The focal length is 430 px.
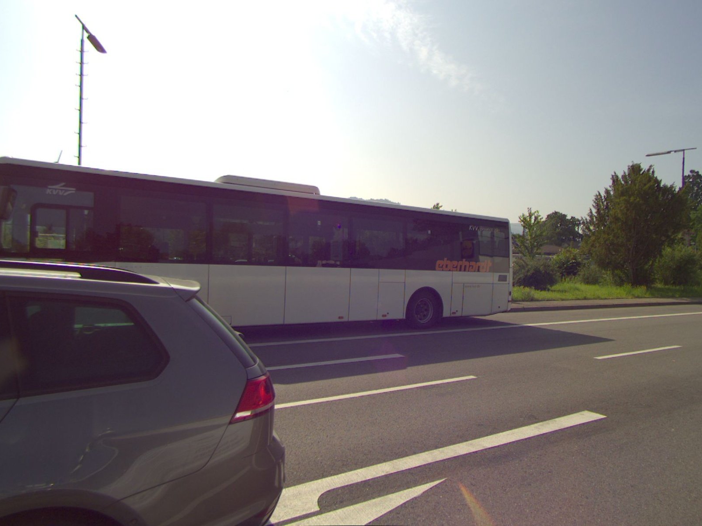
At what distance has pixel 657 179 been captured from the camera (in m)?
26.7

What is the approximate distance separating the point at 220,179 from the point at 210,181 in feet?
1.97

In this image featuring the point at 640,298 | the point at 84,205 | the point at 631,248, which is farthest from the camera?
the point at 631,248

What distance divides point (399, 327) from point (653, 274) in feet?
85.2

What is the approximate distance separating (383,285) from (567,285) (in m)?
17.7

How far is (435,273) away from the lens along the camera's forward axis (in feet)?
36.0

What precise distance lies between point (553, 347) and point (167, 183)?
7.73 meters

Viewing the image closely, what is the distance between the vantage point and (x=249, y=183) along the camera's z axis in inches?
339

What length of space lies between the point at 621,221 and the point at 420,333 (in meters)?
23.9

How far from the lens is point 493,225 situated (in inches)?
472

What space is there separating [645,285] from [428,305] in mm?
22234

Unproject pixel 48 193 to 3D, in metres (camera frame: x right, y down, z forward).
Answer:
(-4.79, -1.06, 6.97)

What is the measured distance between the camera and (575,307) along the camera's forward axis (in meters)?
16.9

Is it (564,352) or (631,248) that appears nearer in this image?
(564,352)

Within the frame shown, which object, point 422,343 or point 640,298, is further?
point 640,298

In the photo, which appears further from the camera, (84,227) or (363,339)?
(363,339)

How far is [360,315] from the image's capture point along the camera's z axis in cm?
988

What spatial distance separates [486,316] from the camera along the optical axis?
12940 mm

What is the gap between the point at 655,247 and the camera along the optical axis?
28705mm

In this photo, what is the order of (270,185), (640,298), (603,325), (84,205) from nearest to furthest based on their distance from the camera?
(84,205), (270,185), (603,325), (640,298)

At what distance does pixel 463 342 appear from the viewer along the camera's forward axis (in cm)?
859

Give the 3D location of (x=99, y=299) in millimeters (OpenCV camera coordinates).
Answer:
(-1023, 143, 1782)

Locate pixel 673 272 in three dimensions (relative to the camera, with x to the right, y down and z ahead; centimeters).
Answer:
(2382, 66, 3136)
